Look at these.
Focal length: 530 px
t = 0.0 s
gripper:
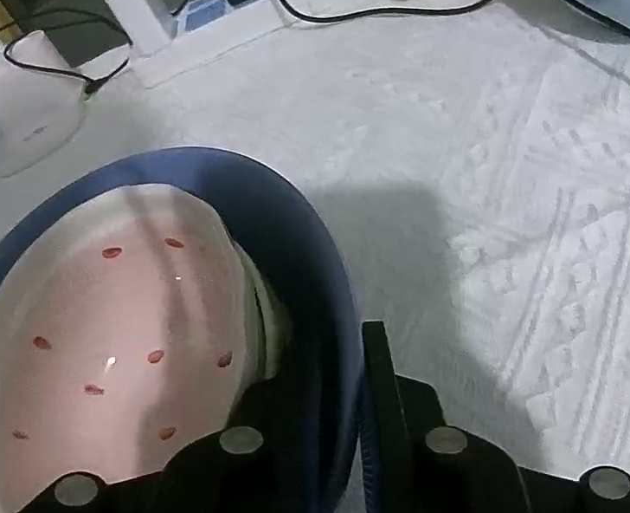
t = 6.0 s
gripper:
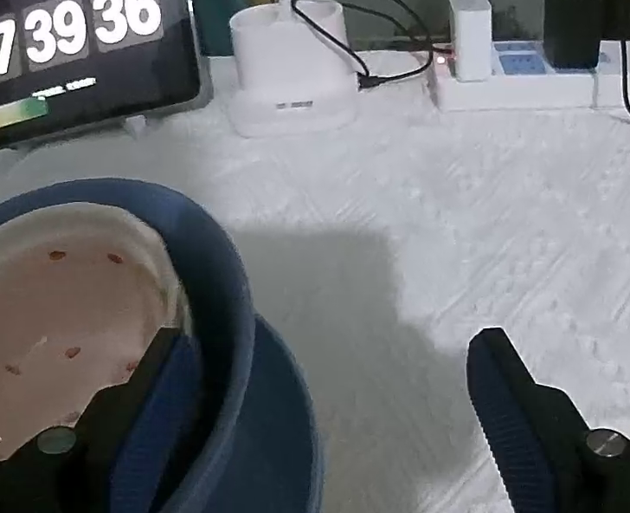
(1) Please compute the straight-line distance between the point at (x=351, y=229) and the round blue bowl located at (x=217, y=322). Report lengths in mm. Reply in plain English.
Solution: From the point at (x=351, y=229) to the round blue bowl located at (x=217, y=322) it is 167 mm.
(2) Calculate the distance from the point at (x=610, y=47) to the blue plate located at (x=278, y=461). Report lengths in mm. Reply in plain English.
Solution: The point at (x=610, y=47) and the blue plate located at (x=278, y=461) are 400 mm apart.
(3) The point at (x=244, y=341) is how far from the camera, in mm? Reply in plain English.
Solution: The distance from the camera to the point at (x=244, y=341) is 138 mm.
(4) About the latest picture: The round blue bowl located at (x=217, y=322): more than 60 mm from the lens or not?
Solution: Yes
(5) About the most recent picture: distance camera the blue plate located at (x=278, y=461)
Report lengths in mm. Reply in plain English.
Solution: From the lens, the blue plate located at (x=278, y=461) is about 179 mm away.
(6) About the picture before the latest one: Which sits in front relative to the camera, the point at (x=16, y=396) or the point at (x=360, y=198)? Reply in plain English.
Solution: Of the point at (x=16, y=396) and the point at (x=360, y=198), the lower depth value goes to the point at (x=16, y=396).
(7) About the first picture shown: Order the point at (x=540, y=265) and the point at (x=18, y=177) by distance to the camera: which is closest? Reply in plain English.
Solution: Of the point at (x=540, y=265) and the point at (x=18, y=177), the shallower in depth is the point at (x=540, y=265).
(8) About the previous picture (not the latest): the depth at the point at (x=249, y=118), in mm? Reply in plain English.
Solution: The camera is separated from the point at (x=249, y=118) by 315 mm.
